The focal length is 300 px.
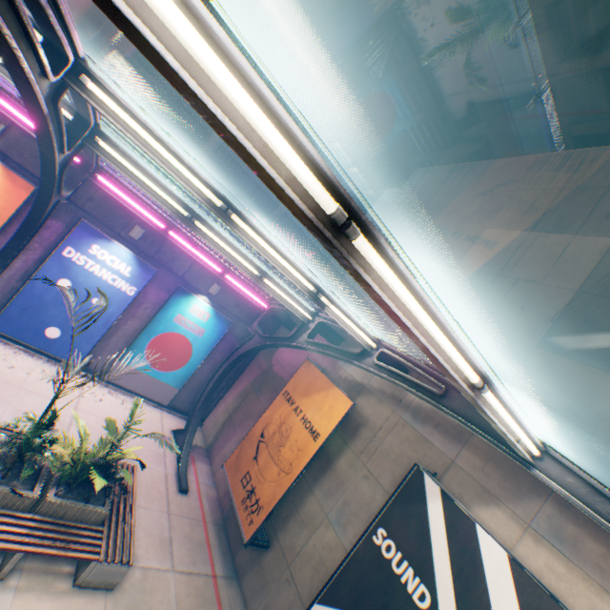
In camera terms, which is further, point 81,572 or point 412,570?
point 81,572

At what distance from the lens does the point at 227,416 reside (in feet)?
41.6

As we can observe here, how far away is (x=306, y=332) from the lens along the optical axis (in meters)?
9.70

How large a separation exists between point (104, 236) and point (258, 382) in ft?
24.9

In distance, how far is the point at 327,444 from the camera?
8.61 metres

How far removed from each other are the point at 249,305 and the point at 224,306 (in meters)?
1.04

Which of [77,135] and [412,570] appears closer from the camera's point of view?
[412,570]

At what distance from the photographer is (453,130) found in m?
11.5

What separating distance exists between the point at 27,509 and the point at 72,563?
4.71 feet

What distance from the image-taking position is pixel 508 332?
7.07 metres

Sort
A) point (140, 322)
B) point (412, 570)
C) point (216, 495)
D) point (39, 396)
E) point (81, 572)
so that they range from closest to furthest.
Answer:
point (412, 570) < point (81, 572) < point (39, 396) < point (216, 495) < point (140, 322)

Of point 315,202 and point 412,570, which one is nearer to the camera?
point 315,202

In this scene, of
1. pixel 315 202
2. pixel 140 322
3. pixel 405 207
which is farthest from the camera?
pixel 405 207

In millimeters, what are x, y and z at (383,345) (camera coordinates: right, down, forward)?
(1884, 971, 7309)

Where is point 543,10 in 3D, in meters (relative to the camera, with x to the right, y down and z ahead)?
(5.54, -6.84, 7.07)

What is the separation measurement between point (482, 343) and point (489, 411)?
4.54 m

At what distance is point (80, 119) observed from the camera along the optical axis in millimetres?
5711

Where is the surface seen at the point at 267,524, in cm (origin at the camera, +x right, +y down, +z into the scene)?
(-104, 607, 842)

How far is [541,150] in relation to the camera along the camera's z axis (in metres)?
12.0

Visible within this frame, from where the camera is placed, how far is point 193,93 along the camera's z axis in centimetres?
130

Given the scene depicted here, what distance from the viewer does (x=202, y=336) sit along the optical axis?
40.5 feet

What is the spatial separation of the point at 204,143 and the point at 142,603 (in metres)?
20.5

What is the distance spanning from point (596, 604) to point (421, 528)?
2282 mm
